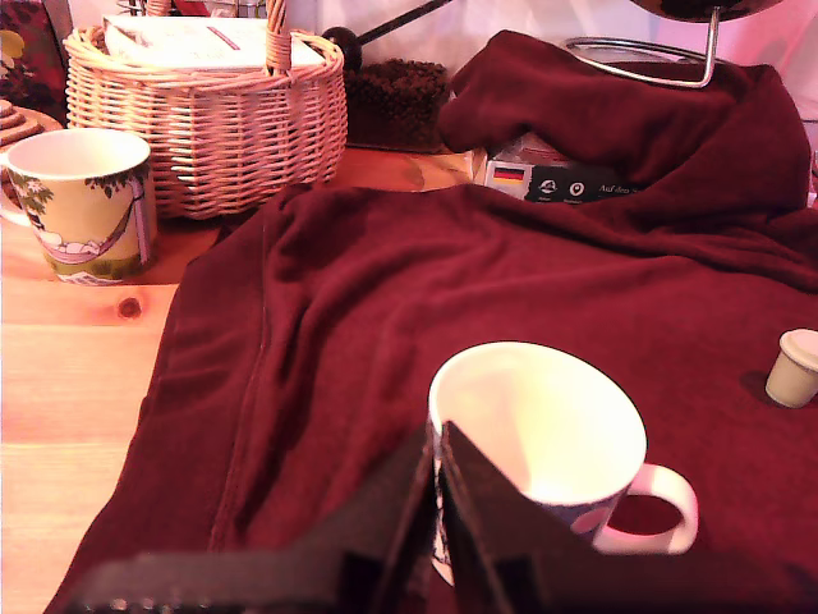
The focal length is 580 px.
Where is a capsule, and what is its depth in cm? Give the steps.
Location: (799, 366)
Edge pixels: (791, 330), (791, 407)
Size in pixels = 407 − 330 = 77 px
Actual size ≈ 4.1 cm
Distance = focal length × actual size / size in pixels = 580 × 4.1 / 77 = 30.9 cm
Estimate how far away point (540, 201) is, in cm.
51.0
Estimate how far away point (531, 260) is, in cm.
39.9
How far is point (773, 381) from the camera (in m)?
0.309
